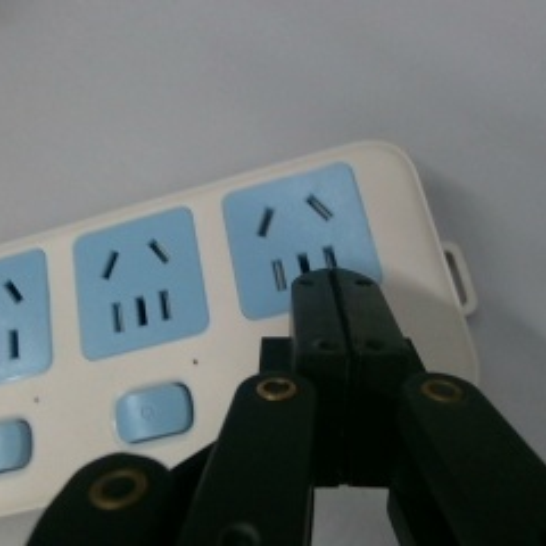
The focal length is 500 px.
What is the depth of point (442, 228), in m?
0.143
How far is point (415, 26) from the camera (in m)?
0.162
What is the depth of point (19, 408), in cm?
12.1
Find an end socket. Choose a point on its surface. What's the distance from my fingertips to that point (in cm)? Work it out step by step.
Where the fingertips would meet: pixel (318, 301), depth ≈ 11.2 cm
End socket: pixel (299, 240), depth ≈ 11.9 cm
Ahead = object depth - fingertip depth = 11.9 - 11.2 = 0.7 cm
Right of the fingertips ≈ -0.4 cm
Down from the fingertips ≈ -1.4 cm
Straight-line distance = √(ahead² + right² + down²) = √(0.7² + (-0.4)² + (-1.4)²) = 1.6 cm
